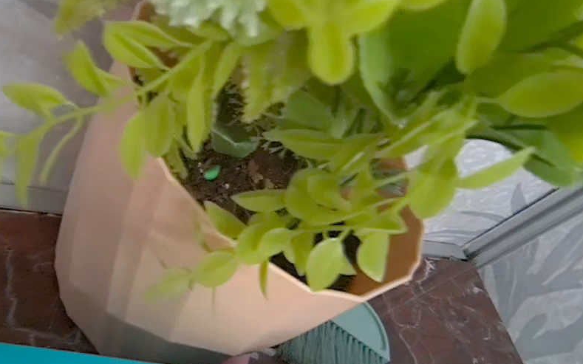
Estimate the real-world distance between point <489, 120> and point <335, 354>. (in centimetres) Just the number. 35.1
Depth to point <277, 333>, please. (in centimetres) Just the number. 26.2
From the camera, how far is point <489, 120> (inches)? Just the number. 6.3
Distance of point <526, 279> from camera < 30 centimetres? No.
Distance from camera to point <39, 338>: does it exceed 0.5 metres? No.
